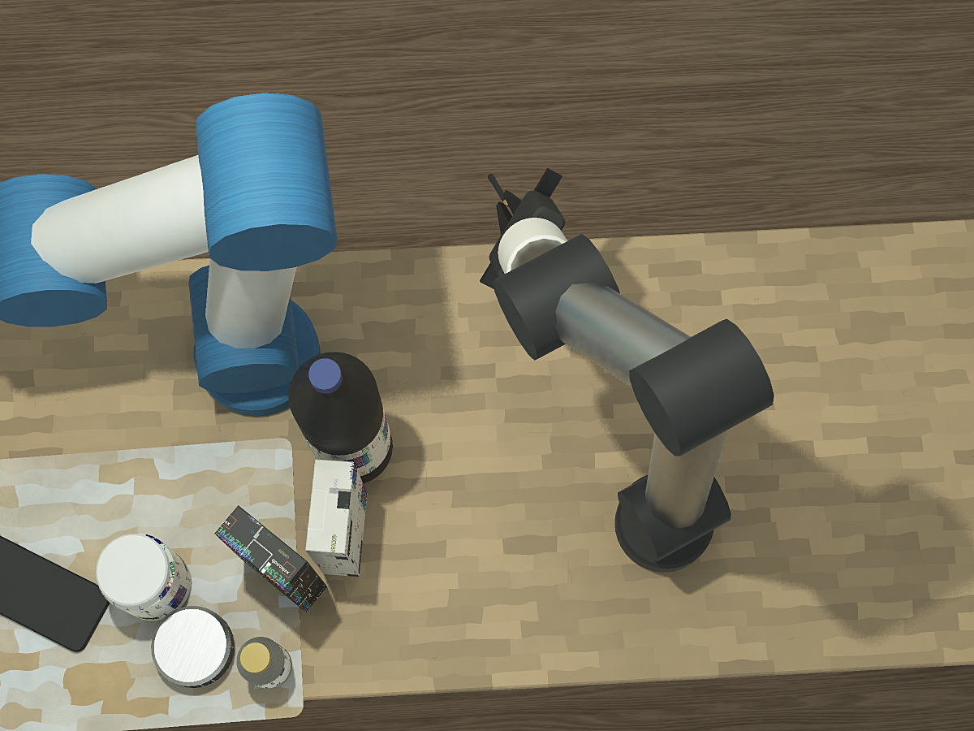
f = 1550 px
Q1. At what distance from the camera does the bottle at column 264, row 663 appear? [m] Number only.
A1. 1.57

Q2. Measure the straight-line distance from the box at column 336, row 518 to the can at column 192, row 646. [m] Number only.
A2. 0.24

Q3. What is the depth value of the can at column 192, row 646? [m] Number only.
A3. 1.65

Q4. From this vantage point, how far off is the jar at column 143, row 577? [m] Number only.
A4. 1.59

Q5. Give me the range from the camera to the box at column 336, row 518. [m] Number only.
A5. 1.55

